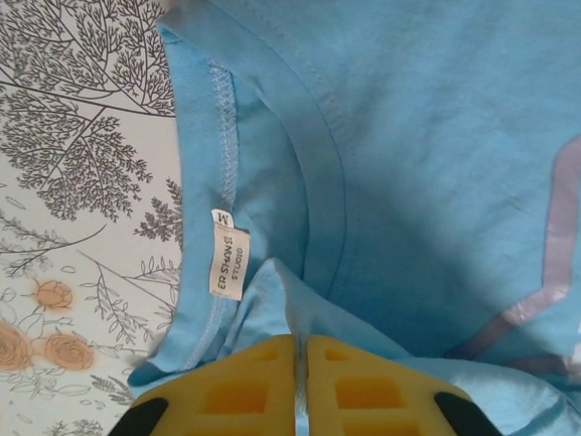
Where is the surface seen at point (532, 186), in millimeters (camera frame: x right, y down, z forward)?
(99, -13, 158)

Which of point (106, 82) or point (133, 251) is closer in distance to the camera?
point (106, 82)

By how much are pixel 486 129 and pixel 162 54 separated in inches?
4.98

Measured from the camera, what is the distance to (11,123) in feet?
0.53

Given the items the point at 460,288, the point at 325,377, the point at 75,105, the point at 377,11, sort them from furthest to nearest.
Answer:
the point at 460,288, the point at 75,105, the point at 377,11, the point at 325,377

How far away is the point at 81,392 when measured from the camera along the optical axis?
23.3 centimetres

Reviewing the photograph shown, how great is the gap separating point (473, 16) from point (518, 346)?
15.6 cm

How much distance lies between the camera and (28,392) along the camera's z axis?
23.6 centimetres

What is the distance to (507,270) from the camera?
0.578 feet

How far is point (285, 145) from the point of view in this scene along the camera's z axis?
6.16 inches

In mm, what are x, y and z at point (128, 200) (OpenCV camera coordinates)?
(-72, -8, 174)

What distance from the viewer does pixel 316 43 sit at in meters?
0.14

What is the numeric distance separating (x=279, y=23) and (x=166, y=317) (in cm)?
15.0

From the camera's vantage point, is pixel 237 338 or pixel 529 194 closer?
pixel 529 194

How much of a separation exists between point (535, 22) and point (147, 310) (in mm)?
207

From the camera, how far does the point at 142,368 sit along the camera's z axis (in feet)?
0.72

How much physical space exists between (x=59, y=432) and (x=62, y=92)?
21.9 cm

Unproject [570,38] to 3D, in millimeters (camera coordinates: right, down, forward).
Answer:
(98, -63, 133)

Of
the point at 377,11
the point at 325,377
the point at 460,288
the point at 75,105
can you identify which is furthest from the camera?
the point at 460,288

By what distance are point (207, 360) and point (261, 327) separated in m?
0.05

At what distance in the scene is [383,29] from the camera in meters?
0.14

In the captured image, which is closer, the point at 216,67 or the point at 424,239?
the point at 216,67

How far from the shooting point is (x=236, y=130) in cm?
15.4
